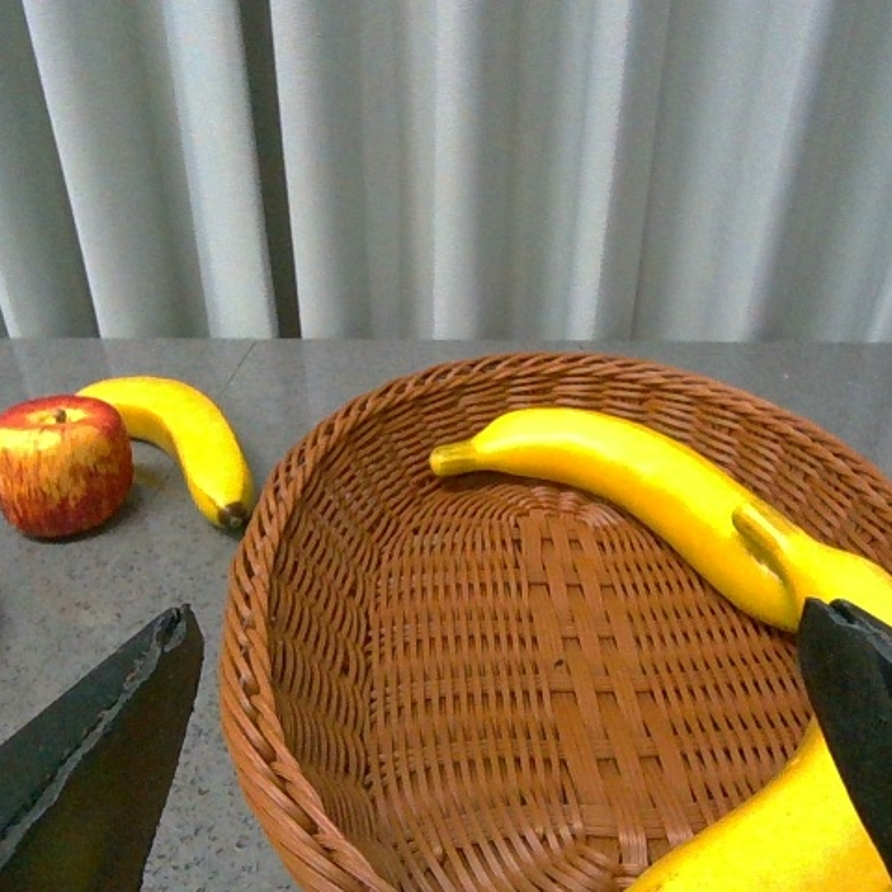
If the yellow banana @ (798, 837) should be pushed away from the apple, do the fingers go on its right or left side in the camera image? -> left
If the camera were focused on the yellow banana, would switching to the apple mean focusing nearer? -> no
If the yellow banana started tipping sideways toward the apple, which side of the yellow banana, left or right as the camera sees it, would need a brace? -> left
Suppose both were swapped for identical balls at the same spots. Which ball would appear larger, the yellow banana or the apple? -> the yellow banana
